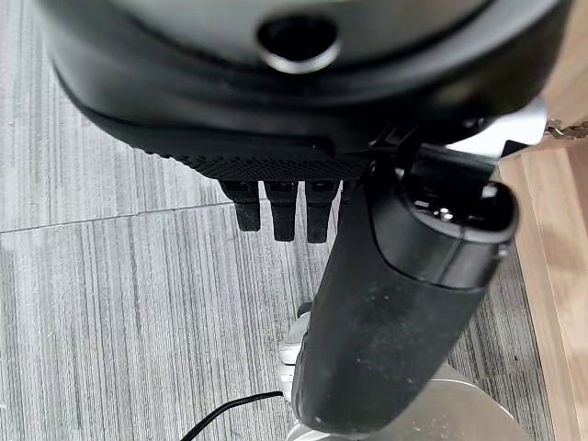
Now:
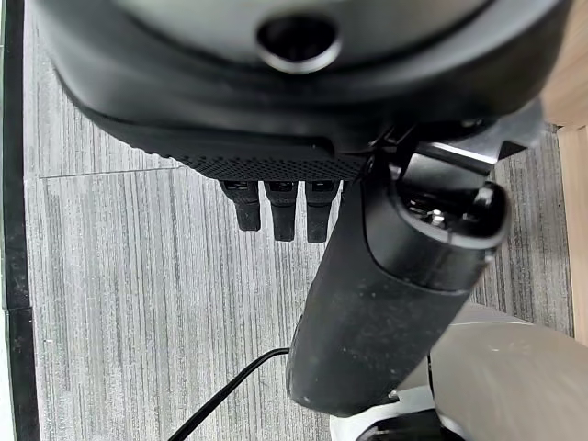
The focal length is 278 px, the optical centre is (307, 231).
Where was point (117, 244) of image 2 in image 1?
[74, 297]
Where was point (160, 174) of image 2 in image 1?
[119, 222]
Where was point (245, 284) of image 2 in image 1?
[211, 327]
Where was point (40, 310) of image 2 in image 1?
out of view
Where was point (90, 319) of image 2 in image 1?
[46, 379]
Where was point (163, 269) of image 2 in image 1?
[124, 319]
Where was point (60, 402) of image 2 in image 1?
out of view
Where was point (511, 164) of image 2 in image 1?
hidden
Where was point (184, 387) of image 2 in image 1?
out of view
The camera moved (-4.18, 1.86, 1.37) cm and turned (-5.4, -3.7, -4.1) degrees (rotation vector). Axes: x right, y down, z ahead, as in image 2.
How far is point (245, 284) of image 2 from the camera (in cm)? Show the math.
In image 1: (211, 327)
Lens distortion: small
Corrected for the turn = (211, 327) rotated by (5.4, 3.7, 4.1) degrees = (228, 291)
Parallax in x = 228 - 245 = -17 px
Pixels from centre = 228 - 307 = -79 px
Depth = (focal length · move right - pixels from centre · move ahead) / parallax = (278 · (-4.18) - (-79) · 1.37) / (-17) = (-1162.04 - (-108.23)) / (-17) = -1053.81 / (-17) = 62.0 cm
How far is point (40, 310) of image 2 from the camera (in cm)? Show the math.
In image 1: out of view, so can't triangulate
Depth ≈ 59.8 cm
